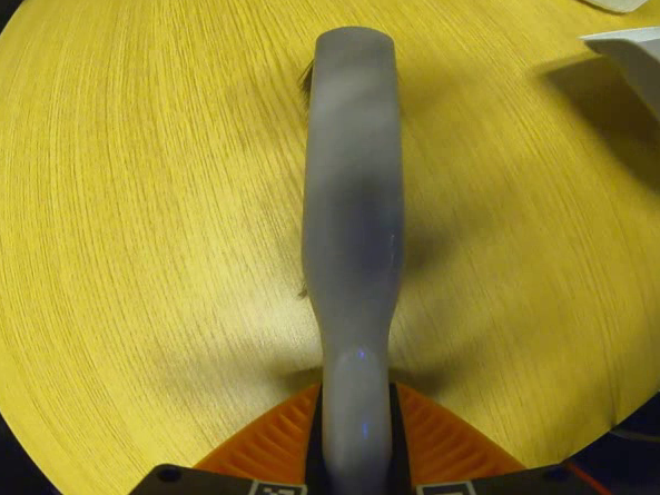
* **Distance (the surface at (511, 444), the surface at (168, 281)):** 0.184 meters
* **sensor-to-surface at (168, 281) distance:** 0.139 meters
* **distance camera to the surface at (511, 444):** 0.136 meters
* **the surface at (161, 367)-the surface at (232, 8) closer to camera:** The surface at (161, 367)
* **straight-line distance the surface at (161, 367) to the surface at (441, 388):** 0.122 meters
